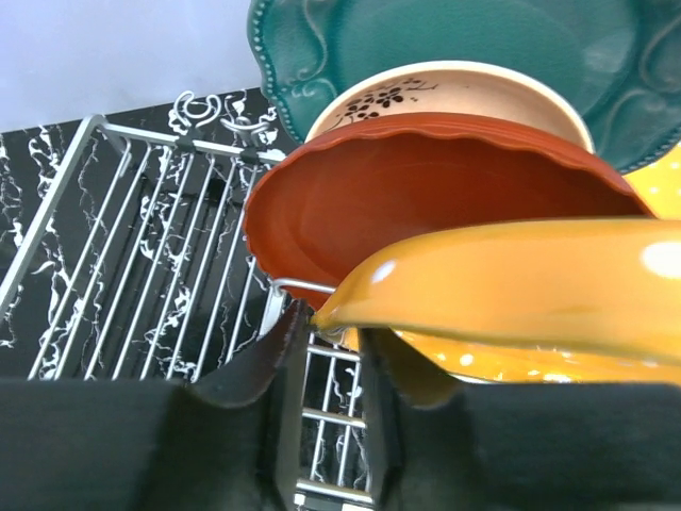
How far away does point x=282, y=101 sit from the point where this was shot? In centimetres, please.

Around 21.8 centimetres

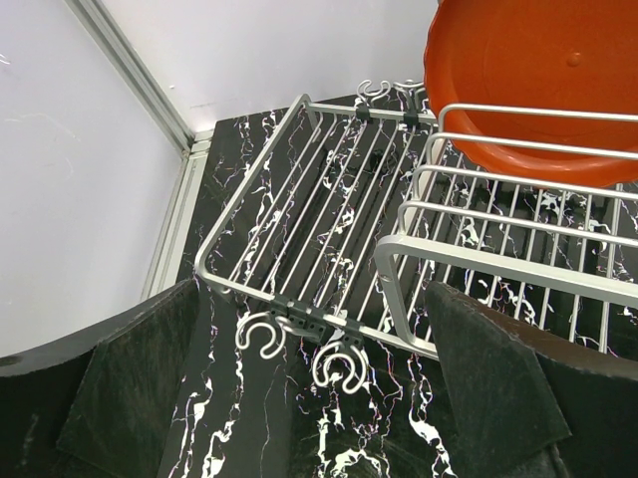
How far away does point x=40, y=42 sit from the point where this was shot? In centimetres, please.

Around 46.3 centimetres

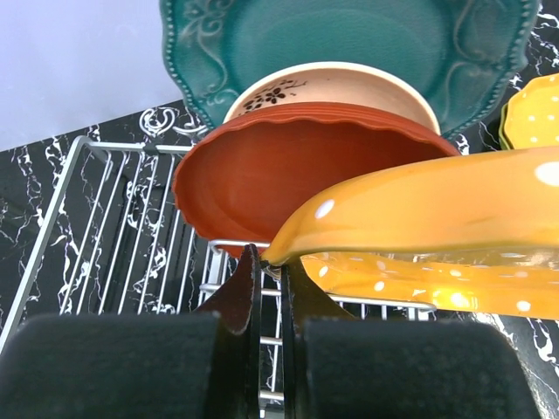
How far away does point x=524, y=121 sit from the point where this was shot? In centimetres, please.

Around 48.5 centimetres

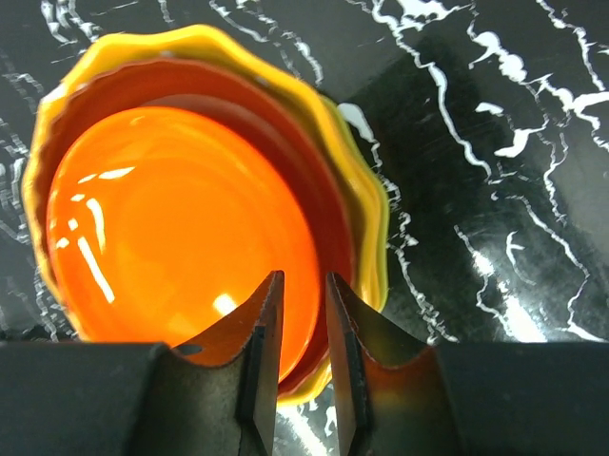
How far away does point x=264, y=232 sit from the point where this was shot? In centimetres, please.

Around 16.6 centimetres

